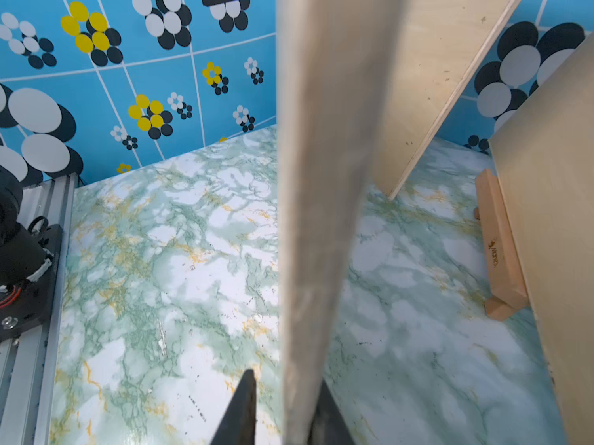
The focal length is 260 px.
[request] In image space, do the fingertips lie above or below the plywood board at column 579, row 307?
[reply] below
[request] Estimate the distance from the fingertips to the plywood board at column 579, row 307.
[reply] 212 mm
